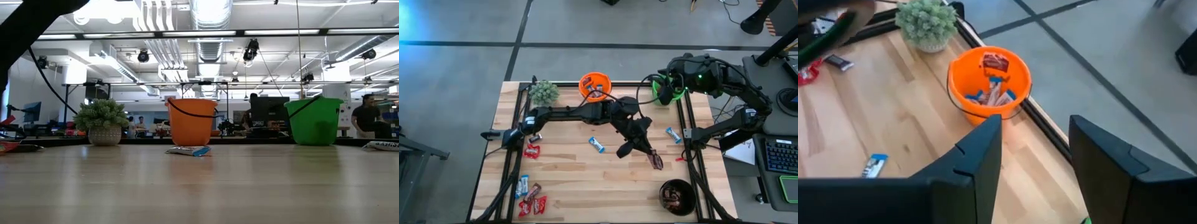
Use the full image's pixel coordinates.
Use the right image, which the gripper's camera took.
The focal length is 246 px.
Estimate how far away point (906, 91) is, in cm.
60.5
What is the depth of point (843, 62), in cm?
61.7
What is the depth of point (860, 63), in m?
0.636
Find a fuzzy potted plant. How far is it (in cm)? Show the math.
Pixel: (926, 22)
Edges: (896, 24), (955, 24)
Apparent size = 955 - 896 = 59 px
Physical size ≈ 14.4 cm
Distance = focal length · physical size / apparent size = 246 · 14.4 / 59 = 60.0 cm
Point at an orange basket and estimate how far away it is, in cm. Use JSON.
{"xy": [987, 88], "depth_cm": 60.7}
